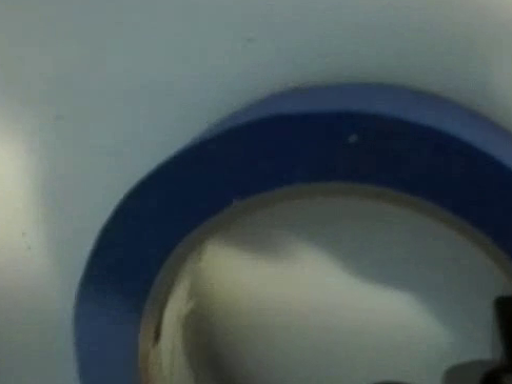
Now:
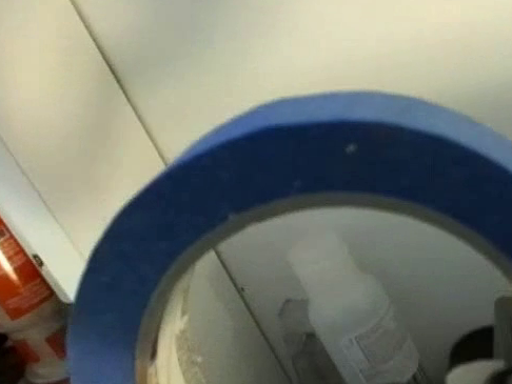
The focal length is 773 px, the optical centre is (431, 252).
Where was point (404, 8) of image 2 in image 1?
hidden
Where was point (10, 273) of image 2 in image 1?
out of view
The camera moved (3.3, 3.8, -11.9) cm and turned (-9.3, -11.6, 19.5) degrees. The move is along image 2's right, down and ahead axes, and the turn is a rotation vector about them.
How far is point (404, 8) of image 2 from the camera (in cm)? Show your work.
Match in image 1: hidden, so can't triangulate
Depth ≈ 27.1 cm
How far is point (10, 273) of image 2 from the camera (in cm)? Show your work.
Match in image 1: out of view, so can't triangulate
Depth ≈ 32.3 cm
